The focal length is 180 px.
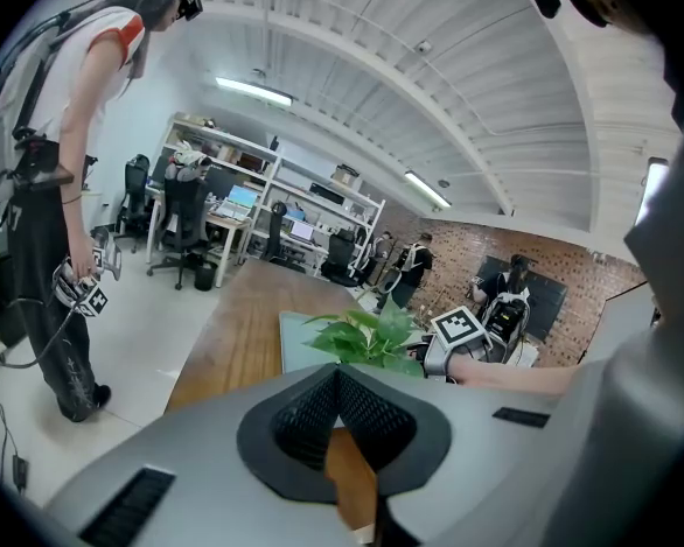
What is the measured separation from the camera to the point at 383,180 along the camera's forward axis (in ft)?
11.95

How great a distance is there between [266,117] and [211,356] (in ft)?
12.92

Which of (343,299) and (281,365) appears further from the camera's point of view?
(343,299)

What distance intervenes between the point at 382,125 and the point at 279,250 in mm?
2552

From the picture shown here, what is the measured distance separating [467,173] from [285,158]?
3.04m

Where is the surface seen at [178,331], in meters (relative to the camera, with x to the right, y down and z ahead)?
(-1.248, 0.446, 1.012)

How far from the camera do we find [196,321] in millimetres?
1204

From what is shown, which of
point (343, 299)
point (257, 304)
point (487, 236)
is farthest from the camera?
point (487, 236)

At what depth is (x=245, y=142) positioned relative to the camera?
2108mm

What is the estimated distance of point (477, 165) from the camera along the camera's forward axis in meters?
1.92

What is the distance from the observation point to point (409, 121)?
1999mm

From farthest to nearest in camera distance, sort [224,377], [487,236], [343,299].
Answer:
1. [487,236]
2. [343,299]
3. [224,377]

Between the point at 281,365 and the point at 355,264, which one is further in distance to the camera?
the point at 355,264

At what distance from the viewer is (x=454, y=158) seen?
7.591 ft

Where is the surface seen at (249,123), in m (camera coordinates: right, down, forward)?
(-1.780, -2.925, 2.546)

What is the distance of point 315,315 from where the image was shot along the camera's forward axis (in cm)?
60.3

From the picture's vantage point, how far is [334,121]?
2.60 metres

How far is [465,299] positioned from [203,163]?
4161 millimetres

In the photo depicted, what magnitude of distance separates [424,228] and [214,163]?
4.74 meters

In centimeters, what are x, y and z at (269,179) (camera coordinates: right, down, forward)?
(-110.8, -144.8, 238.7)

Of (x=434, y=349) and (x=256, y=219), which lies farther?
(x=256, y=219)

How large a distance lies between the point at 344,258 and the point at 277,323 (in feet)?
8.39

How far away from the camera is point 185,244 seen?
129.6 cm
